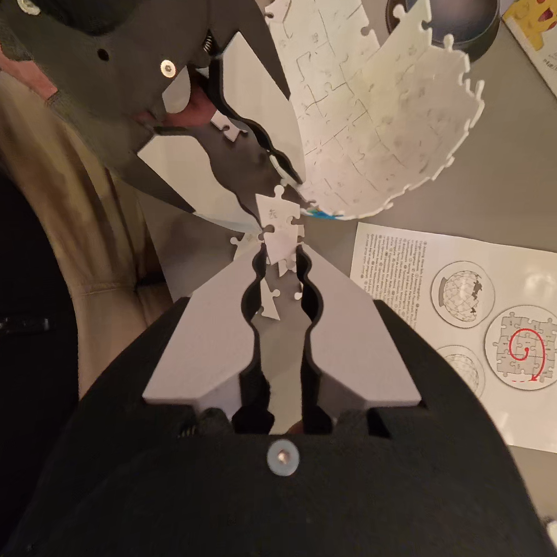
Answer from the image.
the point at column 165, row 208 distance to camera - 211 mm
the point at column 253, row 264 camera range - 116 mm
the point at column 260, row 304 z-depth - 111 mm
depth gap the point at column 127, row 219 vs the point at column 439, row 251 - 50 mm
